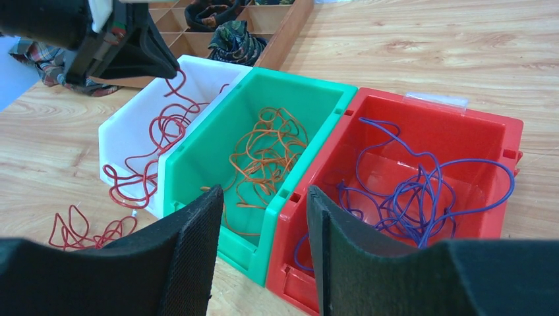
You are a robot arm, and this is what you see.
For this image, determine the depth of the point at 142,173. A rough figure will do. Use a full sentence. The point at 142,173 appears at a camera distance of 36 centimetres.
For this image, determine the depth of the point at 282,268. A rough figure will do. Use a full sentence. The point at 282,268 appears at a camera distance of 20 centimetres.
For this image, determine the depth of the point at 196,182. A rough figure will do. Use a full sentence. The point at 196,182 appears at a camera distance of 27 centimetres.
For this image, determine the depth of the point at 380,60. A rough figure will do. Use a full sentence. The point at 380,60 appears at a camera distance of 39 centimetres.
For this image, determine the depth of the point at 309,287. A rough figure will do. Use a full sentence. The point at 309,287 appears at a camera distance of 19 centimetres.
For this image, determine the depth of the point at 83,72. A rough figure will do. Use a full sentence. The point at 83,72 appears at a camera distance of 22 centimetres.
